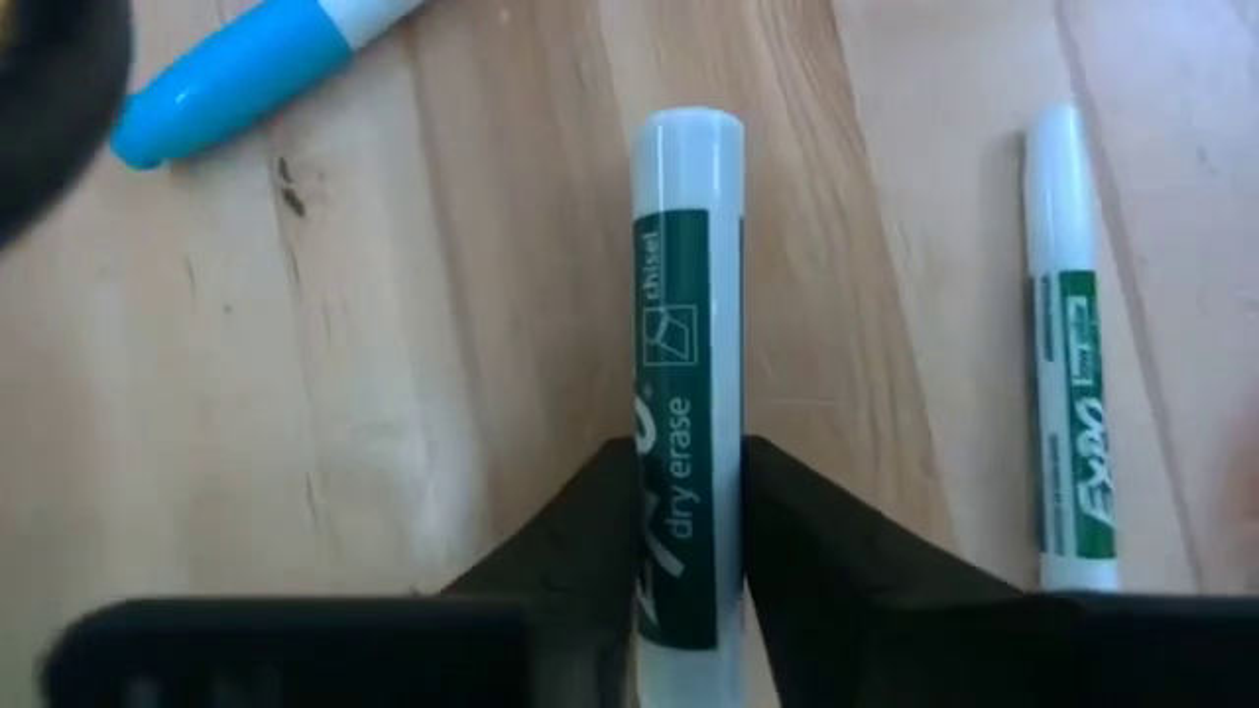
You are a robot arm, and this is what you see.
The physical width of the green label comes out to 0.010 m.
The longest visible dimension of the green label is 0.059 m.
